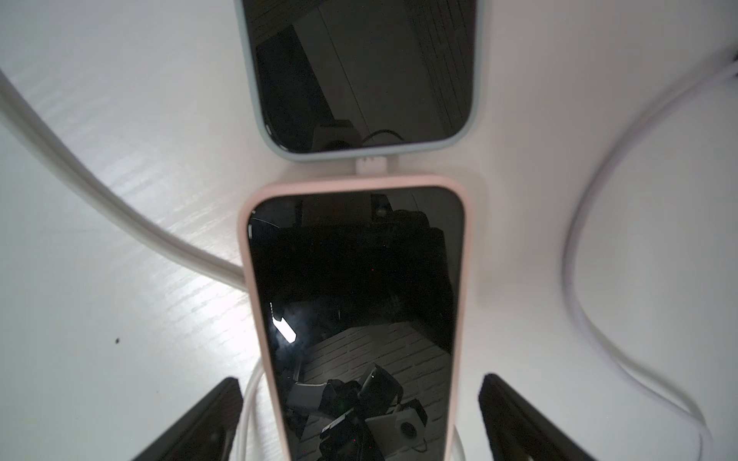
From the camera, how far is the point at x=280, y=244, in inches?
About 3.6 in from the camera.
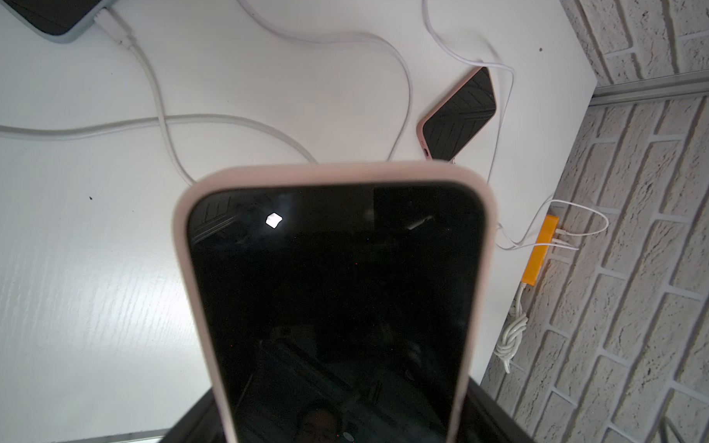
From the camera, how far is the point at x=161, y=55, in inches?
About 8.1 in from the camera.
